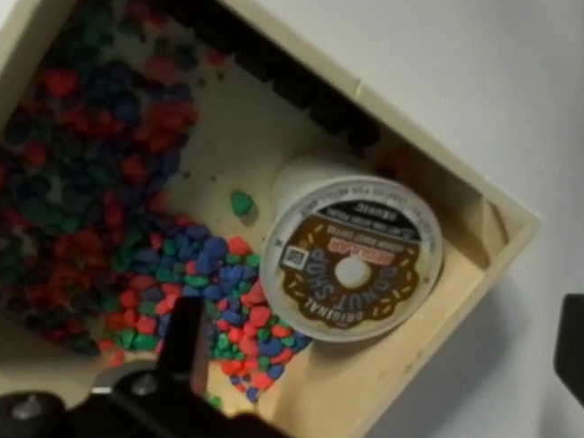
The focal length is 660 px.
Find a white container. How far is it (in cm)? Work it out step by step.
Location: (353, 241)
Edges: (266, 237), (440, 265)
Apparent span = √((440 - 266)² + (265 - 237)²) = 176 px
Physical span ≈ 4.9 cm
Distance from the camera = focal length · physical span / apparent span = 660 · 4.9 / 176 = 18.4 cm
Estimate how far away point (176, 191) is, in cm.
21.6
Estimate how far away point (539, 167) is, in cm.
22.8
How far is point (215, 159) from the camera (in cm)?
21.3
